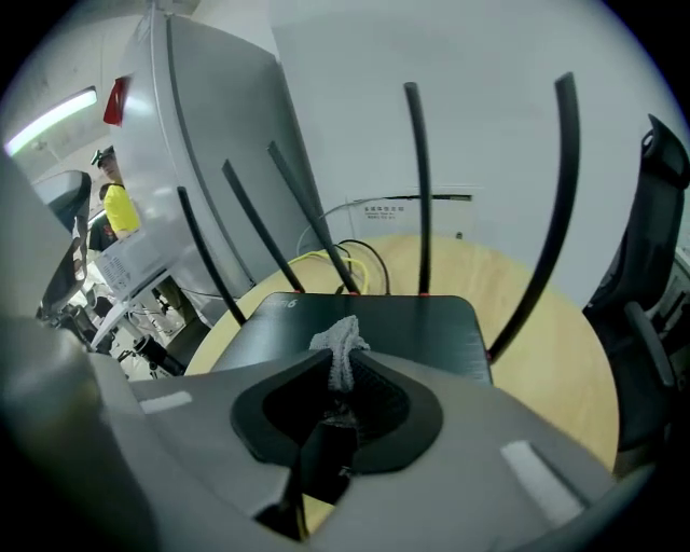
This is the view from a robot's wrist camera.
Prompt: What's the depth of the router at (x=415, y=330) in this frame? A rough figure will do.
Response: The router at (x=415, y=330) sits about 12 centimeters away.

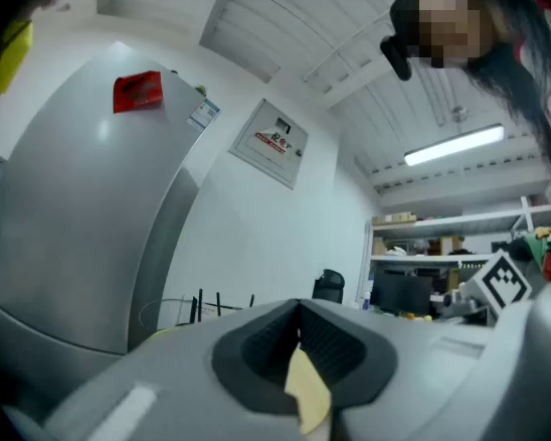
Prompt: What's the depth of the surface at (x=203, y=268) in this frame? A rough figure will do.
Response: The surface at (x=203, y=268) sits about 63 centimeters away.

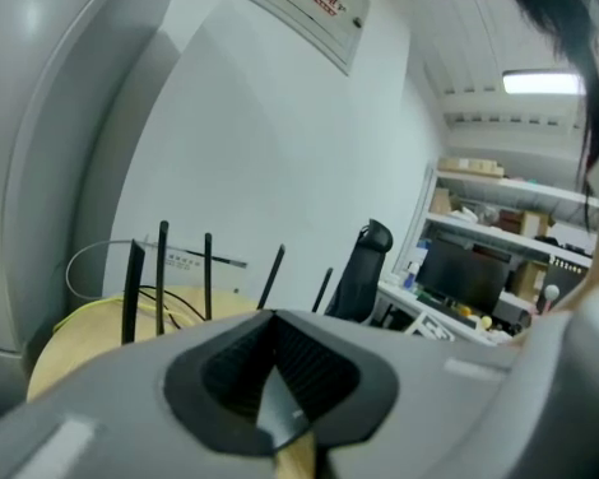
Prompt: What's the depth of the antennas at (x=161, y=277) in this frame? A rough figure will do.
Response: The antennas at (x=161, y=277) sits about 18 centimeters away.

